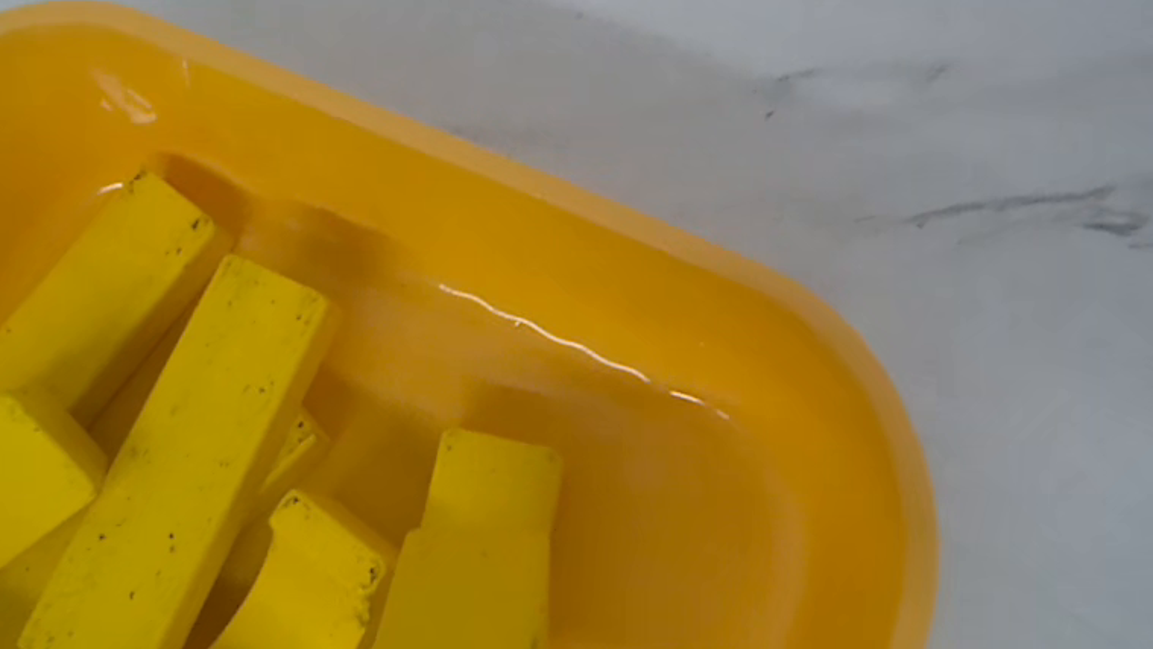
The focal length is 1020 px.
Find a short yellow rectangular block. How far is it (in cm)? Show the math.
Position in the image: (128, 585)
Edges: (122, 450), (250, 516)
Apparent size = √((250 − 122)² + (516 − 450)²) = 144 px
True size ≈ 3.3 cm
Distance from the camera = focal length × true size / apparent size = 1020 × 3.3 / 144 = 23.4 cm
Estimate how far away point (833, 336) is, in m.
0.201
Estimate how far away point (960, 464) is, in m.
0.255
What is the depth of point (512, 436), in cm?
25.9
